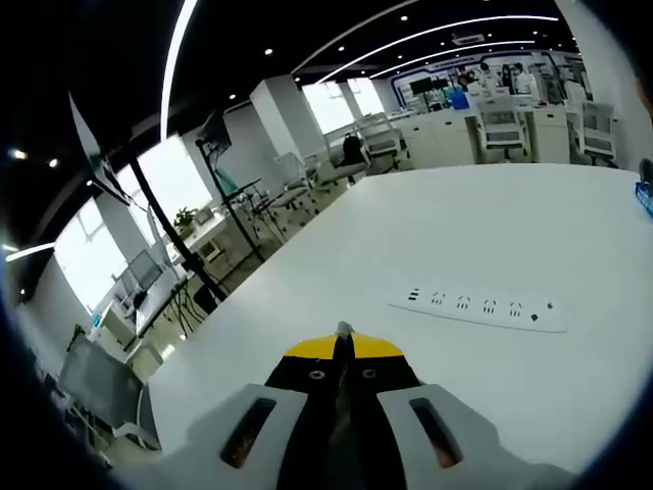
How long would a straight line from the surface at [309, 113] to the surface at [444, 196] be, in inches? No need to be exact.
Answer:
174 in
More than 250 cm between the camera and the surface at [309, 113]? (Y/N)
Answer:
Y
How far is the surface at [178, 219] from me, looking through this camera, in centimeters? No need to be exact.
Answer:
239 cm
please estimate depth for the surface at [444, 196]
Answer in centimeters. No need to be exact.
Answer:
56 cm
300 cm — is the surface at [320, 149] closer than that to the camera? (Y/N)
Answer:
N
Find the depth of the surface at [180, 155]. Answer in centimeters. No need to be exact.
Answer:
342 cm
